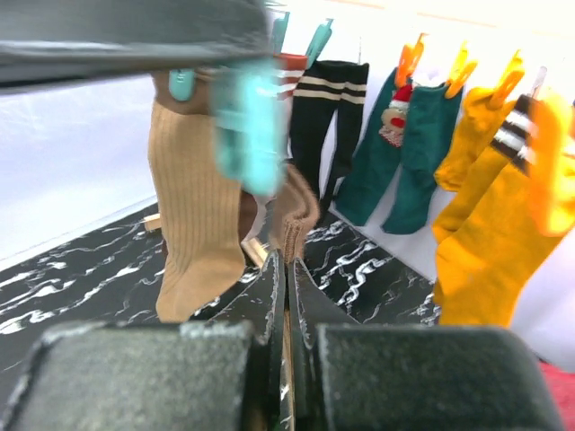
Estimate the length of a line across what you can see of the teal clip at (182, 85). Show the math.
True span ~ 1.6 cm
Edges: (169, 85), (193, 85)
Span in pixels = 193 - 169 = 24 px
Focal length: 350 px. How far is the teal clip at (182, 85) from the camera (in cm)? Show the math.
Distance from the camera = focal length * true span / span in pixels = 350 * 1.6 / 24 = 23.3 cm
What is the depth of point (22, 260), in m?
0.534
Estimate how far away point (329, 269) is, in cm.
64.5
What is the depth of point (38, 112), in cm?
49.0
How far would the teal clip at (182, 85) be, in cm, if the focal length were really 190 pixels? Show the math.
Distance from the camera = focal length * true span / span in pixels = 190 * 1.6 / 24 = 12.7 cm
